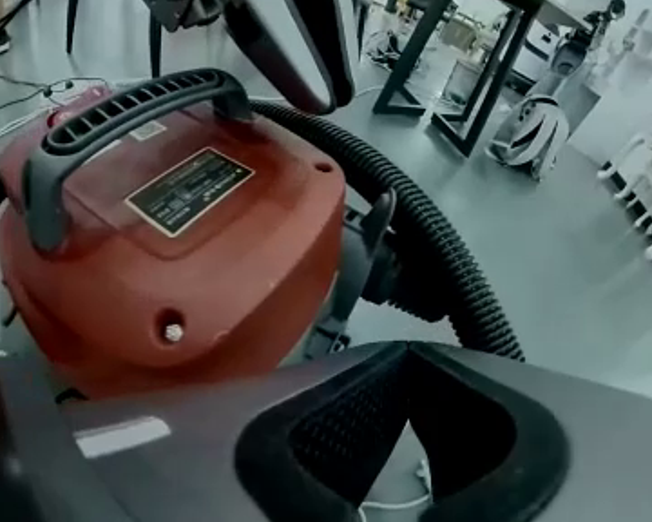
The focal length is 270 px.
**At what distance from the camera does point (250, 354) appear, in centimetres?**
Approximately 13.4 cm.

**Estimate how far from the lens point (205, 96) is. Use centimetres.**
Close to 14.3 cm.

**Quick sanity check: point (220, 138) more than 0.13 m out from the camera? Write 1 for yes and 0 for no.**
1

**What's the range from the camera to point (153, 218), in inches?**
5.0 in, roughly.

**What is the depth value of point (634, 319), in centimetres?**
That's 72.2 cm.

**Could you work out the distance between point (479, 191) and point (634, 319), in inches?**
Best guess: 36.8 in.

